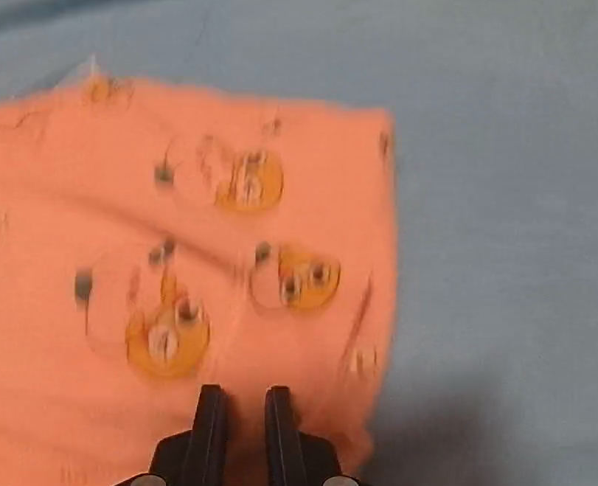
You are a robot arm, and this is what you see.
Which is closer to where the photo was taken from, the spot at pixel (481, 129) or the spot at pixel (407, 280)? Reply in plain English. the spot at pixel (407, 280)
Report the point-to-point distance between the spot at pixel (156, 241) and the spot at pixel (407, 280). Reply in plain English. Just about 3.1 inches.
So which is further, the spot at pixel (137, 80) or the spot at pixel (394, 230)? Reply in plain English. Probably the spot at pixel (137, 80).
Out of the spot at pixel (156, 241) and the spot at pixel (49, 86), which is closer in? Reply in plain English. The spot at pixel (156, 241) is closest.
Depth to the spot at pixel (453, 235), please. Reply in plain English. 6.0 inches or so.
